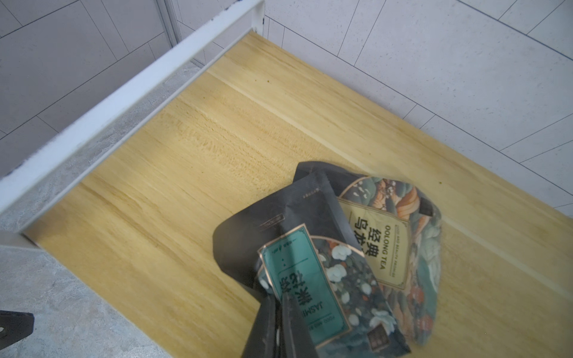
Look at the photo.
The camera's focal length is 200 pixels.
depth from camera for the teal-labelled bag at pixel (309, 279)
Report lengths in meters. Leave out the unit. 0.088
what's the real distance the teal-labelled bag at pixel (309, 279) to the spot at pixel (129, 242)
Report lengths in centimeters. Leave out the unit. 9.1
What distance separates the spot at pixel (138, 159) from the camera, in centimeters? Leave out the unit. 11.8
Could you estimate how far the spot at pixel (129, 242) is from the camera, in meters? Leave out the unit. 0.102
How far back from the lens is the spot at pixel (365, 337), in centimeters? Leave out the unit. 8.3
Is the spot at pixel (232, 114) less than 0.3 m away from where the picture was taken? yep
